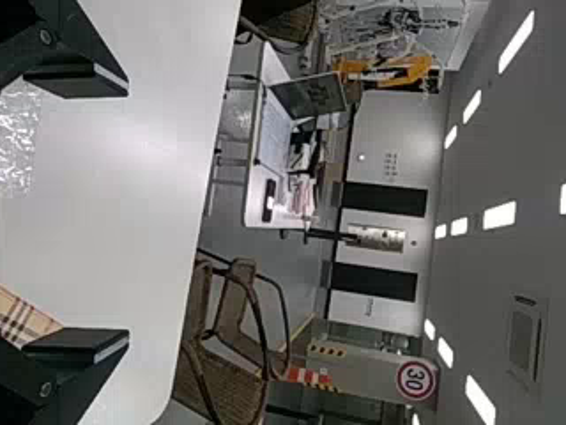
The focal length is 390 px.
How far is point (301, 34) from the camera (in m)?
1.57
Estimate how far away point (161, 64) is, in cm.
49.4
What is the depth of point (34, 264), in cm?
34.4
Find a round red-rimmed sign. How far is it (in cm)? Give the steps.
Position in the image: (414, 379)
Edges: (416, 362), (416, 401)
Apparent size = 401 − 362 = 39 px
Actual size ≈ 44.1 cm
Depth = focal length × actual size ÷ apparent size = 390 × 44.1 ÷ 39 = 441.0 cm
